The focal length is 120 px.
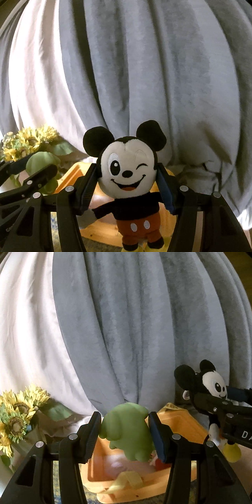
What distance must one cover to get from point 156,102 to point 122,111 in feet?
0.371

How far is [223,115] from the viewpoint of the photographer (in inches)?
7.43

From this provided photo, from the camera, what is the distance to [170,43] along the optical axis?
0.261 meters

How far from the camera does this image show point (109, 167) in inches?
3.85

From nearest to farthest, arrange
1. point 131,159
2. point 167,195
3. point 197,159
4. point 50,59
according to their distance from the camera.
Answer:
1. point 167,195
2. point 131,159
3. point 197,159
4. point 50,59

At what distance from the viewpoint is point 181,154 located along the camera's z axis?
0.378m

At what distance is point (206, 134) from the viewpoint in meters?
0.249

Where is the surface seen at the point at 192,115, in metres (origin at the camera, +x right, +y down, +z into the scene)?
(0.160, -0.027, 0.254)

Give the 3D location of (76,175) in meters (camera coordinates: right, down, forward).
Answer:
(-0.152, 0.151, 0.322)

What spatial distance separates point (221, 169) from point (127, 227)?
13.39 inches

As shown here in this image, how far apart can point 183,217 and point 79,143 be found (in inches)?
19.54

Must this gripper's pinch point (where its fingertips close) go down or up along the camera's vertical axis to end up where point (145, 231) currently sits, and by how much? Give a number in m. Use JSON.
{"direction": "down", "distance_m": 0.047}

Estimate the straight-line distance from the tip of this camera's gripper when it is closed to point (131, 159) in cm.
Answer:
3.5

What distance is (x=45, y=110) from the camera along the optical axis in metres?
0.430

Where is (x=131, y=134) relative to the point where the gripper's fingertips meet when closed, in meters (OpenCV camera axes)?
(0.016, -0.022, 0.214)

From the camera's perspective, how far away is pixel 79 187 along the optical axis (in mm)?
74

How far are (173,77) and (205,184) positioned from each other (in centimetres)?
35.1

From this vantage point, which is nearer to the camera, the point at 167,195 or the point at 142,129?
the point at 167,195

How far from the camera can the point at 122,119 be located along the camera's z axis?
360 mm

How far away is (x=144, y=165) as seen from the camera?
0.096 m

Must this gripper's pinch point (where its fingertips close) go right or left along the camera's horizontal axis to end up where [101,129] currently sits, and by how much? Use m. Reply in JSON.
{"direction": "left", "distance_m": 0.030}

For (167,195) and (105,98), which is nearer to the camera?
(167,195)

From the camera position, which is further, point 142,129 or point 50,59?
point 50,59

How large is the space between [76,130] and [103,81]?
0.856 feet

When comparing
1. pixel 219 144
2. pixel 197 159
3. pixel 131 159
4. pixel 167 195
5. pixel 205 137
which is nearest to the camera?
pixel 167 195

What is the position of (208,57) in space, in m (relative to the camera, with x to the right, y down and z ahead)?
(0.166, -0.144, 0.170)

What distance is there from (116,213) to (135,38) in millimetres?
322
